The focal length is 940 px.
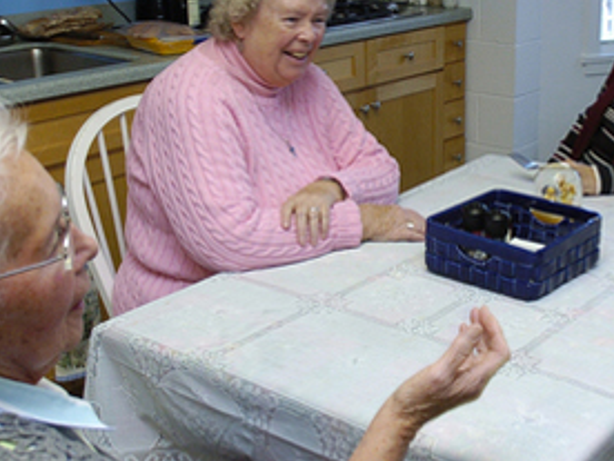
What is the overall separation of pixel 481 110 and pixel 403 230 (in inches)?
85.2

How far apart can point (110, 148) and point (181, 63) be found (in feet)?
3.03

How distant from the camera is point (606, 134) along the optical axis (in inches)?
94.0

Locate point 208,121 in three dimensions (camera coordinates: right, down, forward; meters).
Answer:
(-0.18, -0.20, 1.76)

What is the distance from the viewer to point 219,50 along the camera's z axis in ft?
6.23

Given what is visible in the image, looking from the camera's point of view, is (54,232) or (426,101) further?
(426,101)

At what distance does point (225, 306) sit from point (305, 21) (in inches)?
25.3

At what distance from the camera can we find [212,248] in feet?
5.57

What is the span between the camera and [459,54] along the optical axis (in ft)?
12.4

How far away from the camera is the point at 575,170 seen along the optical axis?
201cm

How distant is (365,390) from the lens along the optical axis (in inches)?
49.3

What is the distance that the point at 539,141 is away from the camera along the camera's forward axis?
12.7ft

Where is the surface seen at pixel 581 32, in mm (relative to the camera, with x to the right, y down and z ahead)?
(1150, -834, 3821)

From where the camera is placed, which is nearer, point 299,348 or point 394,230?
point 299,348

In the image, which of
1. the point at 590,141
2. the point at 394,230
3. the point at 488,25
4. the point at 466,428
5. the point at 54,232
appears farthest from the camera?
the point at 488,25

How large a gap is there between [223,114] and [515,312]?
67 cm

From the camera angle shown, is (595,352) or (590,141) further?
(590,141)

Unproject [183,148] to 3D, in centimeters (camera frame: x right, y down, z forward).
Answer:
(-22, -15, 176)

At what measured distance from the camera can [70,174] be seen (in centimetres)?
199

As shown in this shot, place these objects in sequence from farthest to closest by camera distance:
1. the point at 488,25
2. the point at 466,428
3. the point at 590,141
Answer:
the point at 488,25 → the point at 590,141 → the point at 466,428

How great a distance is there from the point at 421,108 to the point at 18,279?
9.61 feet

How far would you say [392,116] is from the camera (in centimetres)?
361

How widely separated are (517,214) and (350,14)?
75.0 inches
